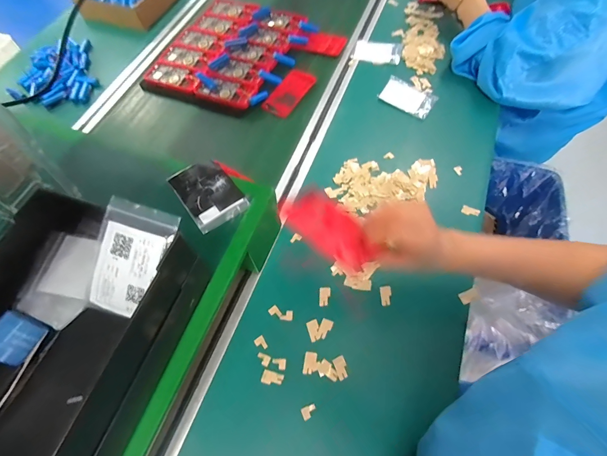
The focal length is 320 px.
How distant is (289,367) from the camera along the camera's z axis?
0.44m

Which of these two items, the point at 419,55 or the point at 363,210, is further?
the point at 419,55

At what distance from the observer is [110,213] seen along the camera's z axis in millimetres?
296

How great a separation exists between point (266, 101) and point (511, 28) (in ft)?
1.51

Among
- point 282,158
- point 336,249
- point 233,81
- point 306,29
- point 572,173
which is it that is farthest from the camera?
point 572,173

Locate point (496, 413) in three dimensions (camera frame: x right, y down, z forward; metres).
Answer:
(0.160, 0.153, 0.269)

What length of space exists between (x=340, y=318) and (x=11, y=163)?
405 mm

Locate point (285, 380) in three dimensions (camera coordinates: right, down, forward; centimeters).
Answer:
(-2.4, 20.2, 42.9)

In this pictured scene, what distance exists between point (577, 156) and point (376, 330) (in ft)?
2.41

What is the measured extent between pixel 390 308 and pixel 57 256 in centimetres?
40.6

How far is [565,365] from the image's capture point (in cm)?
24.5

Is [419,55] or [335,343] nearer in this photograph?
[335,343]

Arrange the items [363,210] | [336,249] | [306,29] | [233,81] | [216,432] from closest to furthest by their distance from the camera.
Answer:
[336,249]
[216,432]
[363,210]
[233,81]
[306,29]

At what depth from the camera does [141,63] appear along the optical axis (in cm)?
72.4

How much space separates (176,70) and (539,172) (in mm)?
825

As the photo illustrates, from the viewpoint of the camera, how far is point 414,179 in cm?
56.1

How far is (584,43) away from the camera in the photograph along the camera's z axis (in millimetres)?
543

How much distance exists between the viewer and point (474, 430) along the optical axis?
0.28 meters

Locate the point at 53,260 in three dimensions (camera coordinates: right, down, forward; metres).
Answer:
(-0.243, 0.031, 0.316)

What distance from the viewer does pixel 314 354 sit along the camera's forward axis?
17.42 inches

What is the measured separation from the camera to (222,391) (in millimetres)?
428

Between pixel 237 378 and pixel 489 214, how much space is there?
71.5 cm

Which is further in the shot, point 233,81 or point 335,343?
point 233,81
